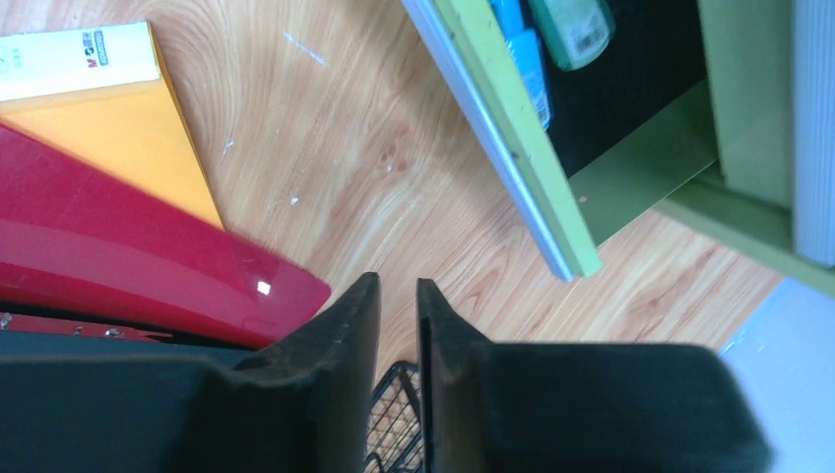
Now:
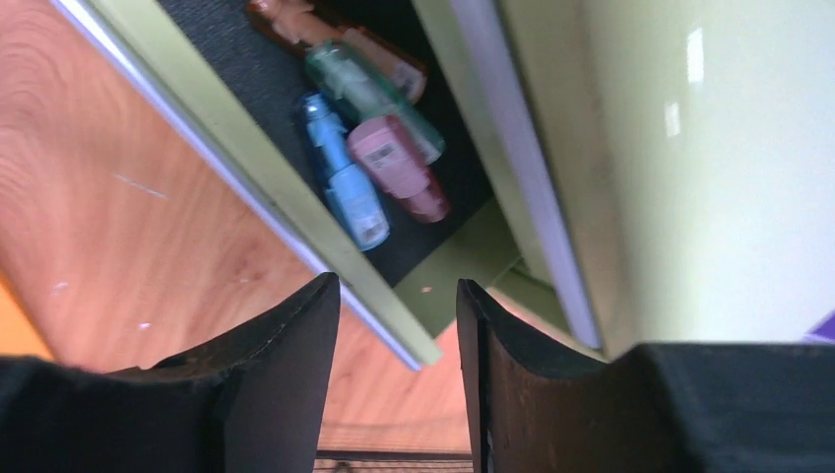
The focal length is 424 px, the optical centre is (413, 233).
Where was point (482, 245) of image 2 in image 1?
[658, 154]
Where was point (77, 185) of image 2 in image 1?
[249, 39]
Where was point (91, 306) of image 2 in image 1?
[251, 171]
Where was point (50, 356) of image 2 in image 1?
[217, 213]
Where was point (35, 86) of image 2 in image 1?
out of view
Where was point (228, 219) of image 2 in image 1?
[382, 96]
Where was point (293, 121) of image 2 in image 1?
out of view
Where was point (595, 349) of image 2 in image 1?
[829, 268]
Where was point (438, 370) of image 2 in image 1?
[570, 310]
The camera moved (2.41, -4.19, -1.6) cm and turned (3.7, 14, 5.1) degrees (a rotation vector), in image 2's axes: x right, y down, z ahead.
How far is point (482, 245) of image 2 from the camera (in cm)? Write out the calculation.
In image 1: (658, 154)
Lens distortion: small
With the camera's turn undone = (658, 154) rotated by (-3.7, -14, -5.1) degrees = (527, 174)
Disparity in y = 174 - 245 = -71 px
Pixels from centre = 174 - 233 = -59 px
Depth = (focal length * move down - pixels from centre * move ahead) / disparity = (424 * (-4.19) - (-59) * (-1.6)) / (-71) = (-1776.56 - 94.4) / (-71) = -1870.96 / (-71) = 26.4 cm
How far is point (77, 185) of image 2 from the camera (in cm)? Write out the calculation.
In image 1: (249, 39)
Lens distortion: small
With the camera's turn undone = (249, 39) rotated by (-3.7, -14, -5.1) degrees = (103, 68)
Disparity in y = 68 - 185 = -117 px
Pixels from centre = 68 - 233 = -165 px
Depth = (focal length * move down - pixels from centre * move ahead) / disparity = (424 * (-4.19) - (-165) * (-1.6)) / (-117) = (-1776.56 - 264) / (-117) = -2040.56 / (-117) = 17.4 cm
